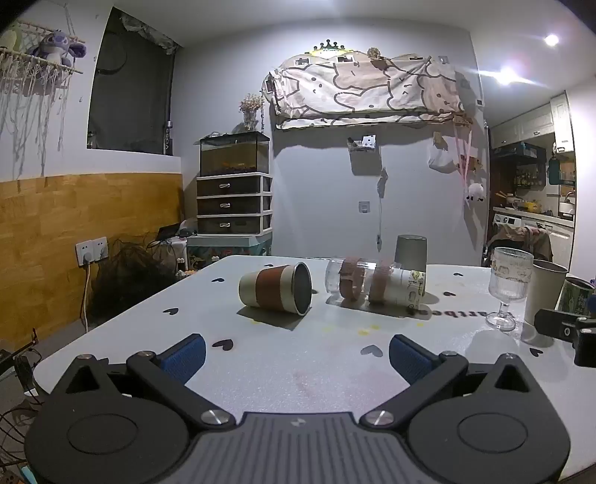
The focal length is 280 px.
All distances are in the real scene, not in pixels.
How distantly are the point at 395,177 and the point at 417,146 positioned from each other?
19.8 cm

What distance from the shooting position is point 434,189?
3.878ft

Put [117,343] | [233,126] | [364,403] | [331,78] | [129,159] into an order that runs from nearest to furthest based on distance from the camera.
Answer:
[364,403] → [117,343] → [129,159] → [331,78] → [233,126]

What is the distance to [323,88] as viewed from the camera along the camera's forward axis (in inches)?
44.83

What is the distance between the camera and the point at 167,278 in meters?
0.948

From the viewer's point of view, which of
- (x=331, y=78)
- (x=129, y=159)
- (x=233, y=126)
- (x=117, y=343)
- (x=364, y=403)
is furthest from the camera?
(x=233, y=126)

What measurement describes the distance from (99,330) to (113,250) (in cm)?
78.3

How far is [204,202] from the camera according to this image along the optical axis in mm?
1219

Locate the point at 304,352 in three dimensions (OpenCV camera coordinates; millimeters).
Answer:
(9, 98, 332)

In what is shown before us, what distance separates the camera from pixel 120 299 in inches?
32.74

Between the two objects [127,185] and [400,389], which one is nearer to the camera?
[400,389]

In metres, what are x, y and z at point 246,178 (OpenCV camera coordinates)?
(-0.225, -0.409, 1.165)

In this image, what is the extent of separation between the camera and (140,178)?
43.89 inches

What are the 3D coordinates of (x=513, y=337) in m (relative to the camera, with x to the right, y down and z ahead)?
(0.327, 0.099, 0.318)

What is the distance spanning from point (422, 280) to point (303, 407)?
0.287 meters

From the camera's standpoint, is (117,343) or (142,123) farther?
(142,123)

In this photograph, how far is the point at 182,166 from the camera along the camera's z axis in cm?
142.6

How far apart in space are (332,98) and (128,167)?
100.5 centimetres

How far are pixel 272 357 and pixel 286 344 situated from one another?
3.4 cm

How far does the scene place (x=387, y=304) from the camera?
1.542 ft

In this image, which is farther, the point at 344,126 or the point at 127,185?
the point at 344,126

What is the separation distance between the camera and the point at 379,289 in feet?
1.435

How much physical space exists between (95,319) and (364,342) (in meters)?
0.904
